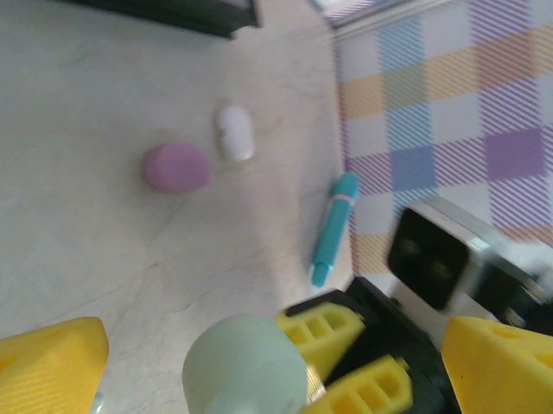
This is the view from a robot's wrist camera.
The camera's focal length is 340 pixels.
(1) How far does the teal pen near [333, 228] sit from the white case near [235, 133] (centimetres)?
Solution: I get 26.6 cm.
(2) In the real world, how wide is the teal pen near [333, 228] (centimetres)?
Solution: It measures about 3.6 cm.
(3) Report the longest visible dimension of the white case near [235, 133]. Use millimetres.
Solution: Best guess, 62 mm.
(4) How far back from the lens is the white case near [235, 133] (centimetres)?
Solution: Depth: 37.0 cm.
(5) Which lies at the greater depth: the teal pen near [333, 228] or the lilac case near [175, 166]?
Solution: The teal pen is farther.
